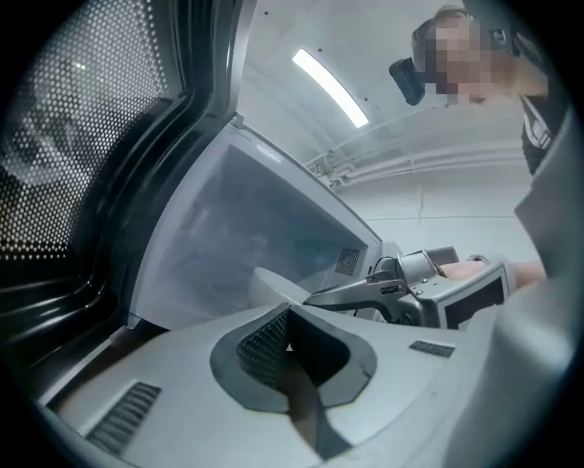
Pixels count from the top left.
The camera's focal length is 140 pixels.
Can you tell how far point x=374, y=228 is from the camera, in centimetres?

Somewhere near 206.3 cm.

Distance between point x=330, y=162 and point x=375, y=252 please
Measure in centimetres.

Estimated: 307.7 cm.

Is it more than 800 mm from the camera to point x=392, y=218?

Yes.

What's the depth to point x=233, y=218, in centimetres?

It's about 37.7 cm away.

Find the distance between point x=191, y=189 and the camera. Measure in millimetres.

I'd estimate 110 mm.

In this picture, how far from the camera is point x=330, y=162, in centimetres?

Around 277.6 cm.

